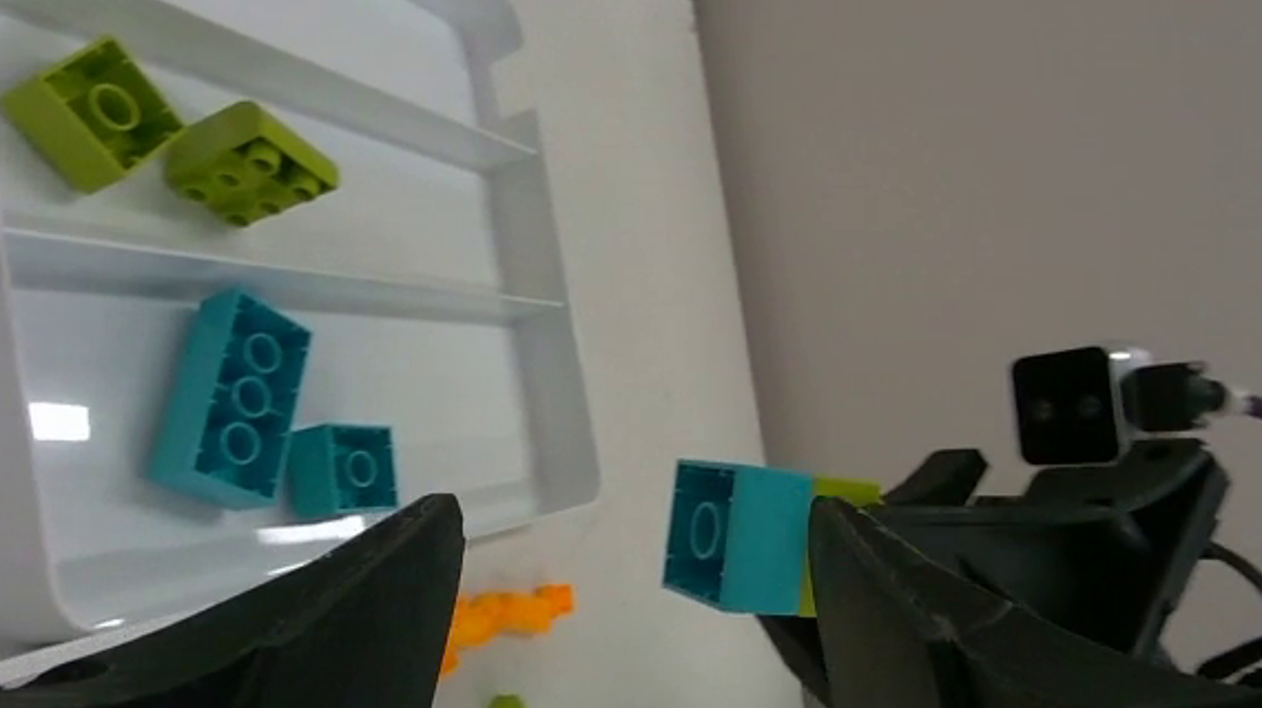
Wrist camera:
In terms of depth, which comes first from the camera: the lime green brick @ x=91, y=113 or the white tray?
The lime green brick.
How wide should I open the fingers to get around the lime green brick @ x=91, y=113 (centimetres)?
3.7 cm.
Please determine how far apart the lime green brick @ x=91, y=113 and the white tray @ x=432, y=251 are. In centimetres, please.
16.7 cm.
